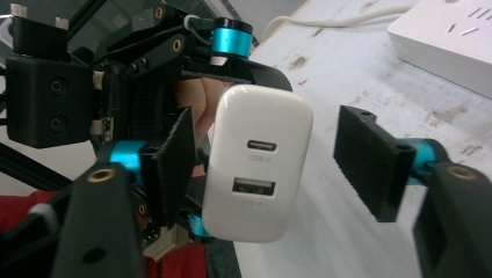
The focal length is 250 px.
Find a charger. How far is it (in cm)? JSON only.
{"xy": [259, 168], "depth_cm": 7.2}
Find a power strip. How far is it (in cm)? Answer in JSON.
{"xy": [446, 39], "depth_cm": 16.0}
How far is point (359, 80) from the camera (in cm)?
23.8
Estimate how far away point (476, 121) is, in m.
0.145
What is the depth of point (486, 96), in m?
0.149
